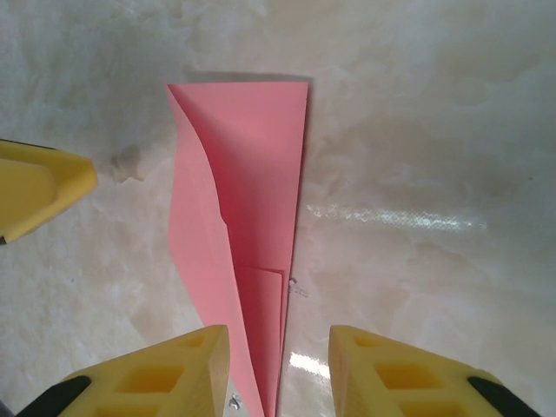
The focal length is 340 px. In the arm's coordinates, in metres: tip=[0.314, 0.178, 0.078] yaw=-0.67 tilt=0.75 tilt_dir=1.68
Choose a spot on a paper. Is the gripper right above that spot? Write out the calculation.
Paper: pixel (239, 218)
Where the gripper would land: (365, 299)
Gap right in the image ~ -0.070 m
Gap up in the image ~ 0.037 m
Image right, in the arm's axes = (cos(yaw), sin(yaw)) = (cos(-0.67), sin(-0.67)) = (0.784, -0.621)
Image up, in the arm's axes = (-sin(yaw), cos(yaw)) = (0.621, 0.784)
Move = gap right * image right + gap up * image up = -0.070 * (0.784, -0.621) + 0.037 * (0.621, 0.784) = (-0.032, 0.072) m
Goal = tip + move = (0.314, 0.178) + (-0.032, 0.072) = (0.282, 0.250) m
Distance to move = sqrt((-0.032)**2 + 0.072**2) = 0.079 m
Lined up (within 0.02 m)? 0.079 >= 0.02, so no
